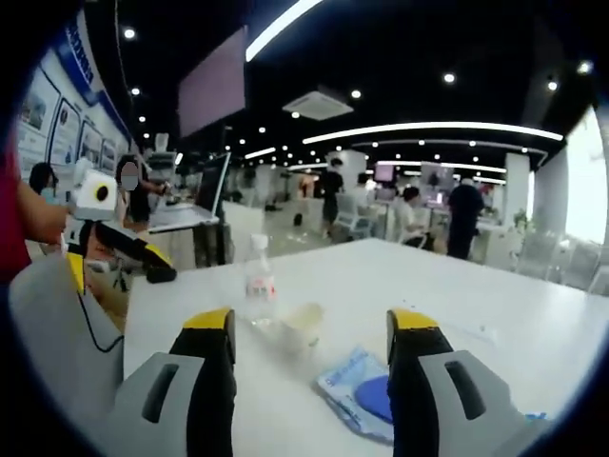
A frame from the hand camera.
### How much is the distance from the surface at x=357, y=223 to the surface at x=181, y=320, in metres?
About 2.94 m.

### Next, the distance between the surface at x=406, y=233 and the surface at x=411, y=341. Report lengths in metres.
About 2.62 m.

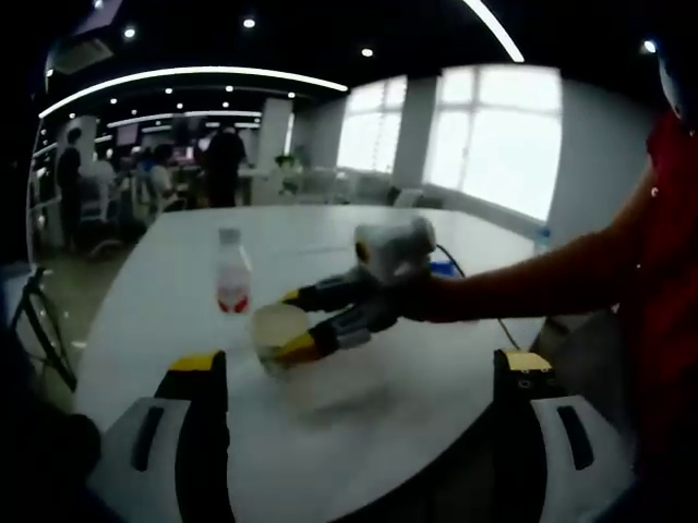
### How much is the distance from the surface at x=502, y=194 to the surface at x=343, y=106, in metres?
About 3.89 m.

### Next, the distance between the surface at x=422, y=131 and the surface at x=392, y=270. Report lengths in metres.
About 3.26 m.

